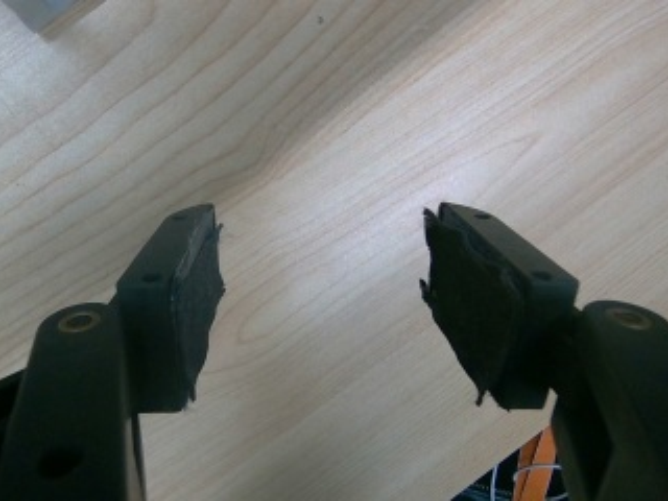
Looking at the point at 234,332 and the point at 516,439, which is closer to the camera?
the point at 234,332

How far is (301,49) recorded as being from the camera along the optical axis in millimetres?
172

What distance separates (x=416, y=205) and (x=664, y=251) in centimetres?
13.0

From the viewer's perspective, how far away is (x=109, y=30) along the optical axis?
15.5cm

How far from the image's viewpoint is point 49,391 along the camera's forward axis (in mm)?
57

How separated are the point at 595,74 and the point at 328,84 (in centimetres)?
11.9

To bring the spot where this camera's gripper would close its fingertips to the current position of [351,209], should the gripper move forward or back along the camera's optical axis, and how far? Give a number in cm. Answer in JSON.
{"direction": "forward", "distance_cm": 8.0}

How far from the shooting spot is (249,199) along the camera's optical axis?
17.7 centimetres

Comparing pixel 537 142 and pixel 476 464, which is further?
pixel 476 464

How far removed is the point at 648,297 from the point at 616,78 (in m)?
0.105

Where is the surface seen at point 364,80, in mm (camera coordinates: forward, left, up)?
(180, -12, 67)

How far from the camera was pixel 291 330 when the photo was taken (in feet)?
0.625

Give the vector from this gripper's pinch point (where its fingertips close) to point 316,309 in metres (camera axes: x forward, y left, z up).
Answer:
(0.084, 0.004, -0.030)

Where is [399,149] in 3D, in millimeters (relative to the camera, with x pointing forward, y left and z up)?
(188, -26, 41)

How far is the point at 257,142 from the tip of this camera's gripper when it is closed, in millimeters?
80

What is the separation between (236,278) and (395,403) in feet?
0.305

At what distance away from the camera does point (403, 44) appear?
182mm

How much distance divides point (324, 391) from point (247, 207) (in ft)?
0.285

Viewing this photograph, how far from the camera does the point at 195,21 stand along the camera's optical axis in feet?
0.529

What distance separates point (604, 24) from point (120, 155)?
20.7cm

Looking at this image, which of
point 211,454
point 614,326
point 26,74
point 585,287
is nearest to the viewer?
point 614,326

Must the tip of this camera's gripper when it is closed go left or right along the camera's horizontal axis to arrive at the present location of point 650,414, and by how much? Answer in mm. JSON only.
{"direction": "right", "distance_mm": 43}

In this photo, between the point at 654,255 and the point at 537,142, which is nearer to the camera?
the point at 537,142

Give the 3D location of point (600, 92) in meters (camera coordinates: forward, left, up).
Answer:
(0.207, -0.115, 0.069)

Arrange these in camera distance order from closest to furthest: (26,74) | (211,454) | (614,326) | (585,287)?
(614,326), (26,74), (211,454), (585,287)

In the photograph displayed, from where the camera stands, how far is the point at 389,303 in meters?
0.199

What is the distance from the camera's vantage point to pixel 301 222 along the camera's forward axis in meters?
0.184
